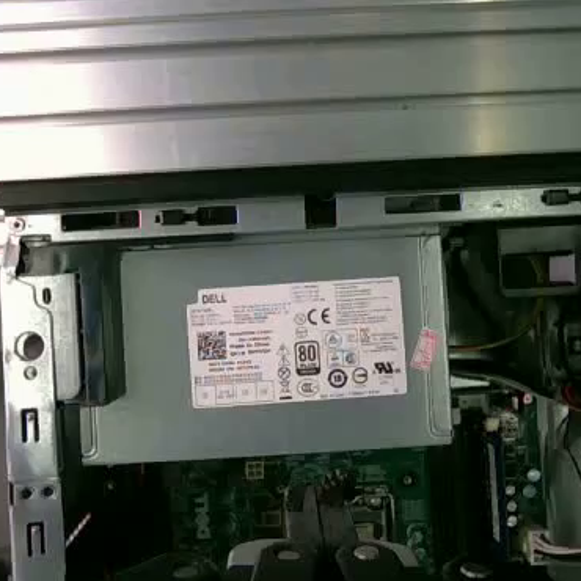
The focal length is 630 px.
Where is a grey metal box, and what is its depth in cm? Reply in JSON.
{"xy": [151, 424], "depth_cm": 22.2}
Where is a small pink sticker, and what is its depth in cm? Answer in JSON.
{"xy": [424, 354], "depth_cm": 22.5}
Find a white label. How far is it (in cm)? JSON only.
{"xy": [308, 339], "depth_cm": 22.4}
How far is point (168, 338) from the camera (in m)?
0.223
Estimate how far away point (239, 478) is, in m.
0.359
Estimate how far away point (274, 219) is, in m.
0.215
